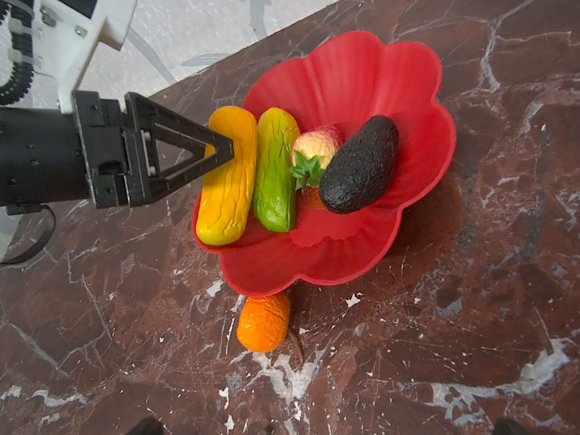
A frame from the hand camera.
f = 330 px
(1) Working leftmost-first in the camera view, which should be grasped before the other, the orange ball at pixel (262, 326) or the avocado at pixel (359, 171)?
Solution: the orange ball
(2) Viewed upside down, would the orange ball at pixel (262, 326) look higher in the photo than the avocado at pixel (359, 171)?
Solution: yes
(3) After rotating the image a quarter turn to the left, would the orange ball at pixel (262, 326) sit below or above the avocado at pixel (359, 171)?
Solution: below
